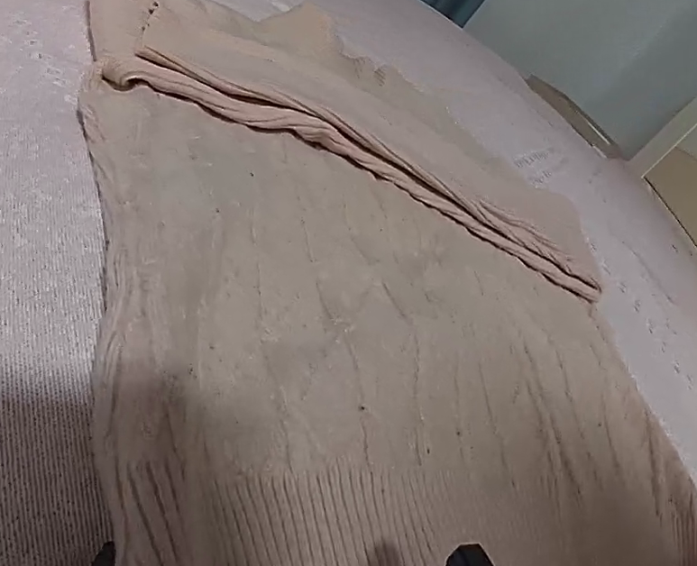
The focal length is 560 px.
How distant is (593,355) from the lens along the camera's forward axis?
1.028 ft

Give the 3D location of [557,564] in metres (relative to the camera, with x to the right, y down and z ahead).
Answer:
(0.080, 0.098, 0.174)

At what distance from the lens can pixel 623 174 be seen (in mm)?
1510

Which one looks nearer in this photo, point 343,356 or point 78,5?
point 343,356

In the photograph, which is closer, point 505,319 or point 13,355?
point 13,355

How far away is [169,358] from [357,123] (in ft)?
0.696

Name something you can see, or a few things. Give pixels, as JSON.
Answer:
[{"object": "beige cable-knit sweater", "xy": [350, 361]}]

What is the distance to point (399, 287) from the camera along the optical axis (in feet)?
0.755

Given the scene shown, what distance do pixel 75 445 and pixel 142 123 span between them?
151 mm

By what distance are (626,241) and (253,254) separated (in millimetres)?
739

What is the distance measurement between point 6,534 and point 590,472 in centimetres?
22.9

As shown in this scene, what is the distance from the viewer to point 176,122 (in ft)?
0.769

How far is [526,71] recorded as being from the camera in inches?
90.58

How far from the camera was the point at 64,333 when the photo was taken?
0.442ft

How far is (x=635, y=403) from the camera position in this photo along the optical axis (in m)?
0.302

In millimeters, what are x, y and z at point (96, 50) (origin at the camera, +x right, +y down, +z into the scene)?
(-125, -130, 254)

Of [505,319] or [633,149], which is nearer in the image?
[505,319]

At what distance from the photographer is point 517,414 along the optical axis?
219mm
